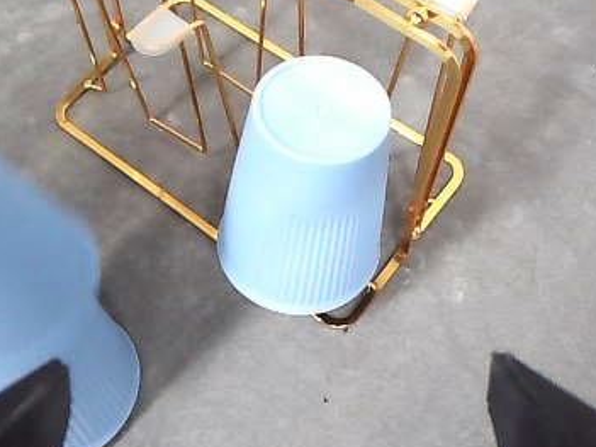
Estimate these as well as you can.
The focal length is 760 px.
1. How far is point x=292, y=157 from me, looking through this camera?
29.3cm
2. Could you tell me how far apart point x=464, y=0 and point x=292, y=157 really are?
10.6cm
3. Tell me if point x=421, y=221 is beyond 90cm from the camera.
nope
4. Is it point x=440, y=333 or point x=464, y=0 that's closer to the camera?
point x=464, y=0
5. is the camera less than 20cm away from point x=36, y=221
nope
